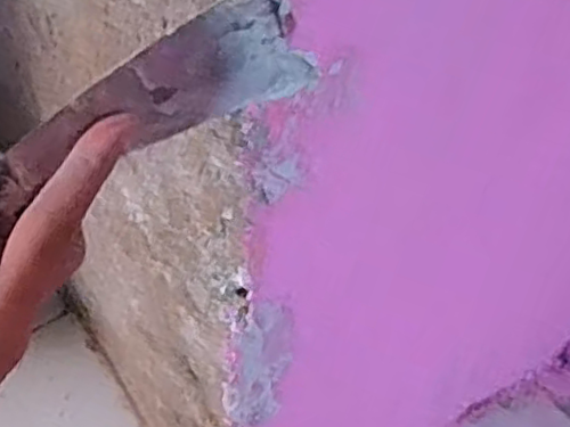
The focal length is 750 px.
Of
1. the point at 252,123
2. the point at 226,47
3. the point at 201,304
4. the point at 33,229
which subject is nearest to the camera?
the point at 33,229

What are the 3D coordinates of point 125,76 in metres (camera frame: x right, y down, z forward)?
(-0.054, -0.046, 0.250)

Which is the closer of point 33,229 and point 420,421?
point 33,229

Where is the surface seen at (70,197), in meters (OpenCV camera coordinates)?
(-0.070, -0.005, 0.240)

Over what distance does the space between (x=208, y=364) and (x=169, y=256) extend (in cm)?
7.7

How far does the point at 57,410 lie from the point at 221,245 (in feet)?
1.544

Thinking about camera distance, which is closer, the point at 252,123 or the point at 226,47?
the point at 226,47

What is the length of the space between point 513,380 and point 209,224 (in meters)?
0.656

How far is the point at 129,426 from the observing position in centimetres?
74.5

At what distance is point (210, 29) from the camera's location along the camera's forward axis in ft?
0.824

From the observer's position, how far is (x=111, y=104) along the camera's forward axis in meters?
0.253

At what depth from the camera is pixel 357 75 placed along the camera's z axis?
1.043 feet

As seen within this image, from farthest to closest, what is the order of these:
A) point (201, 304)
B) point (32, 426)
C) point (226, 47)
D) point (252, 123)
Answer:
point (32, 426) > point (201, 304) > point (252, 123) > point (226, 47)

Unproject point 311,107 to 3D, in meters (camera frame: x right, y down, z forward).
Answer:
(0.011, -0.043, 0.311)

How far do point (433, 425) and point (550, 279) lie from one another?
0.661 feet

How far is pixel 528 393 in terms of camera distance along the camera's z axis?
0.913 meters

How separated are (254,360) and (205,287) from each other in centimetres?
6.7

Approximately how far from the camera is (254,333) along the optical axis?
41.8 centimetres

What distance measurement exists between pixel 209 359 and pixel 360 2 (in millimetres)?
246

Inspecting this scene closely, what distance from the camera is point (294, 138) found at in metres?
0.318

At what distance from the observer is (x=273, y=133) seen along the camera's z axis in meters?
0.306

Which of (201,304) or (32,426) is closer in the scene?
(201,304)

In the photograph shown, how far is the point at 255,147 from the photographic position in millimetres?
308
